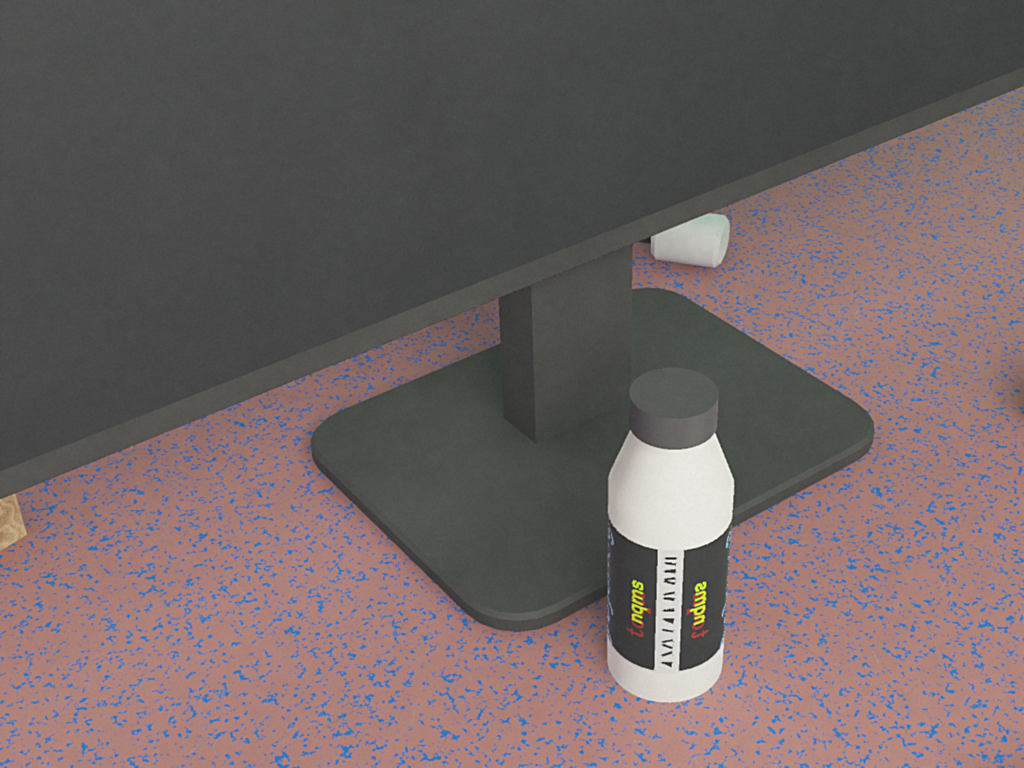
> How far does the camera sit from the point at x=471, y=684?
About 57.6 cm
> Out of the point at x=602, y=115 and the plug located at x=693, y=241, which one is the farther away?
The plug located at x=693, y=241
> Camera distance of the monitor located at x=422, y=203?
About 56.7 cm
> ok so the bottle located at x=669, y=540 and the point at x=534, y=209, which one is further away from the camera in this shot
The point at x=534, y=209
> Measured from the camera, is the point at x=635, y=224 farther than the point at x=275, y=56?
Yes
